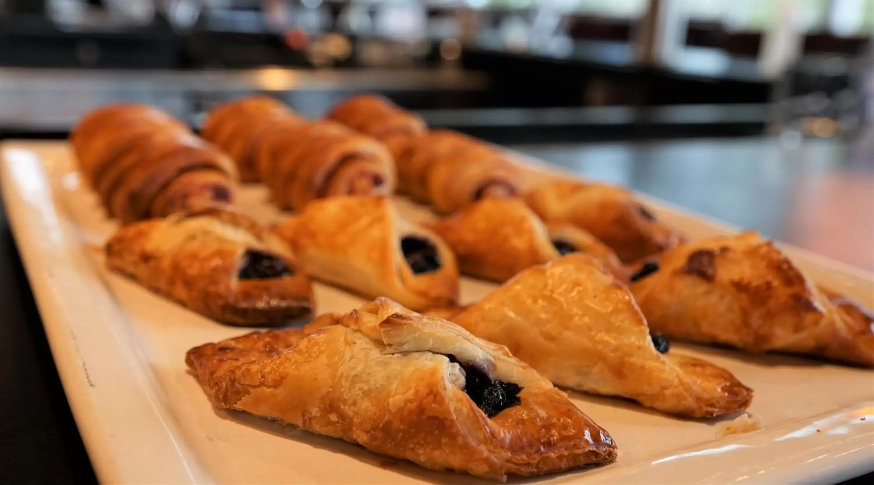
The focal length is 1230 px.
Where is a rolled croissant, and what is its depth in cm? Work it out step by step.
Pixel: (148, 163)
Endpoints: (71, 138), (232, 189)
Size in the image = √((232 - 71)² + (189 - 138)²) = 169 px
True size ≈ 6.7 cm
Distance from the camera = focal length × true size / size in the image = 1230 × 6.7 / 169 = 48.8 cm
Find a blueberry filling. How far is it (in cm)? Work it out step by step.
Pixel: (488, 390)
Endpoints: (446, 356), (518, 404)
Size in the image = √((518 - 446)² + (404 - 356)²) = 87 px
True size ≈ 2.2 cm
Distance from the camera = focal length × true size / size in the image = 1230 × 2.2 / 87 = 31.1 cm
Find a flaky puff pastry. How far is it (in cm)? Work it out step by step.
Pixel: (402, 393)
Endpoints: (189, 351), (612, 442)
Size in the image = √((612 - 189)² + (442 - 351)²) = 433 px
True size ≈ 10.7 cm
Distance from the camera = focal length × true size / size in the image = 1230 × 10.7 / 433 = 30.4 cm
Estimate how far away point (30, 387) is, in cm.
32.6
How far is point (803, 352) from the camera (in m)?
0.369
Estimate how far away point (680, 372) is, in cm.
33.2
